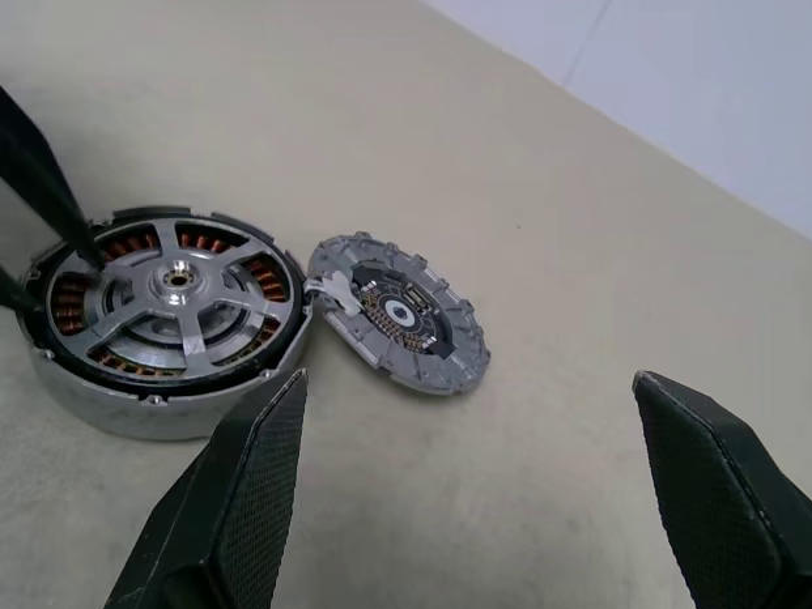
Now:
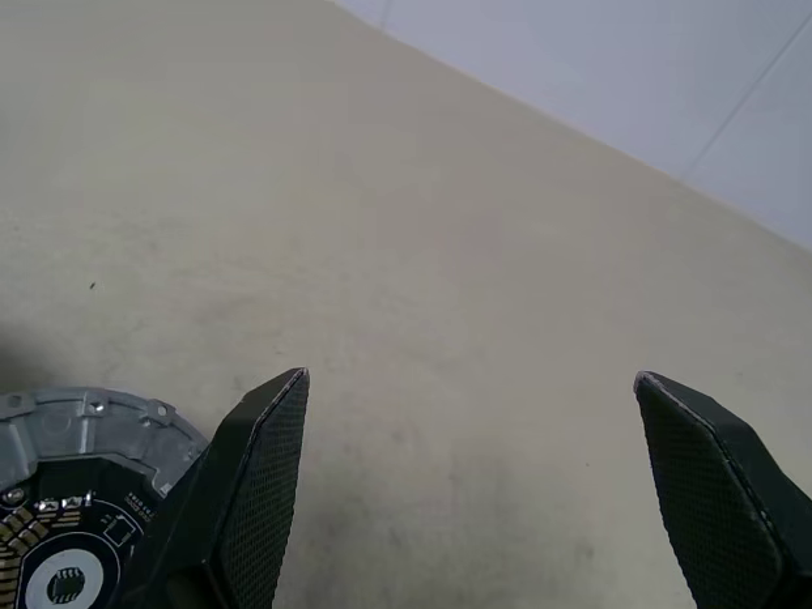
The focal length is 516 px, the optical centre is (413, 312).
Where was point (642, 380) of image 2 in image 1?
on the gripper
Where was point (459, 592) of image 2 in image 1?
out of view
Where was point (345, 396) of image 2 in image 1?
[527, 451]
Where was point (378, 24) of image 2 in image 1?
[564, 80]
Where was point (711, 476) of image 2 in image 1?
on the gripper
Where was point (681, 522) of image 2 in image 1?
on the gripper
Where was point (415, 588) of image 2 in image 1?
out of view
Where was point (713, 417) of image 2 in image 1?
on the gripper
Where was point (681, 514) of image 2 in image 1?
on the gripper
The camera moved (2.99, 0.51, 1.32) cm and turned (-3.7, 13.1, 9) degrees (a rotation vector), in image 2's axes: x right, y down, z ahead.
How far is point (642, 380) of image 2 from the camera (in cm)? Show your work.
Same point in image 1: it moves with the camera, so can't triangulate
Estimated depth ≈ 9.9 cm
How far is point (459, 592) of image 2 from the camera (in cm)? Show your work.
Same point in image 1: out of view, so can't triangulate
Estimated depth ≈ 15.4 cm
